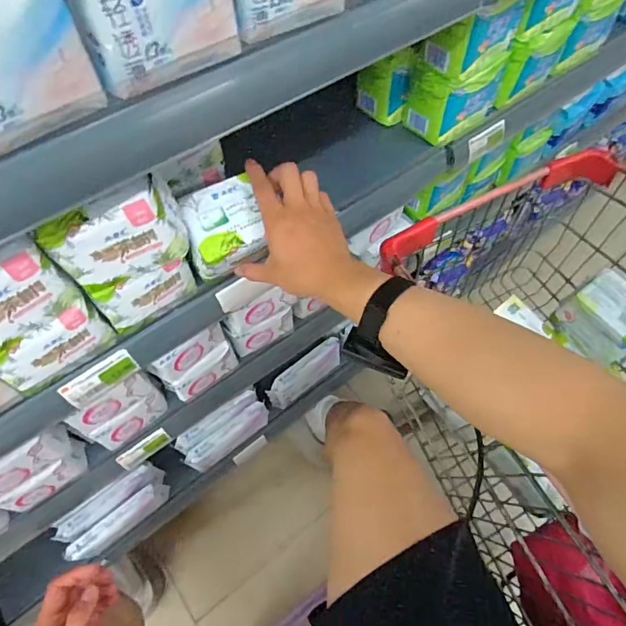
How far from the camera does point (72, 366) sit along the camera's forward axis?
1.564 ft

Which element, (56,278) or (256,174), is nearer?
(56,278)

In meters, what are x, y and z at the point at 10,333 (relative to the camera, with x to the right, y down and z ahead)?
(-0.272, 0.019, 0.396)

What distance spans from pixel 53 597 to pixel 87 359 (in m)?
0.247

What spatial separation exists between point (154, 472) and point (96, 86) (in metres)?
0.732

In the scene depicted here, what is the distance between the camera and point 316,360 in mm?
945

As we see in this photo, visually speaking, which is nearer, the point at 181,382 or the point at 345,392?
the point at 181,382

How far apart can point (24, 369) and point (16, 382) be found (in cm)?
2.1

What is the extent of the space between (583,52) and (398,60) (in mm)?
356

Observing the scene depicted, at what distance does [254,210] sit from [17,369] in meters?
0.285

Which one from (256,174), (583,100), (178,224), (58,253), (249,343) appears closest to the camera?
(58,253)

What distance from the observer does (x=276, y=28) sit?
0.349 meters

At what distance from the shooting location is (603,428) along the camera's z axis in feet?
0.973

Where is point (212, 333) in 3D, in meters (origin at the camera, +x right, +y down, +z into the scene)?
(-0.145, 0.029, 0.641)

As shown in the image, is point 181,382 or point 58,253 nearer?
point 58,253

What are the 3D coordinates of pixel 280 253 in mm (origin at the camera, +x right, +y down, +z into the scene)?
(-33, -61, 447)

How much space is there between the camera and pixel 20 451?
526mm

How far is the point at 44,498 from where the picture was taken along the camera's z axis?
636 millimetres

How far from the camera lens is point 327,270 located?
420mm

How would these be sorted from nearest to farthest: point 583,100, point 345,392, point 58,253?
1. point 58,253
2. point 583,100
3. point 345,392

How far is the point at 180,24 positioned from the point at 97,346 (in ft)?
1.073

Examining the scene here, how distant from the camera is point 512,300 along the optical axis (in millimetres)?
662

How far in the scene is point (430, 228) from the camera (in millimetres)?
523
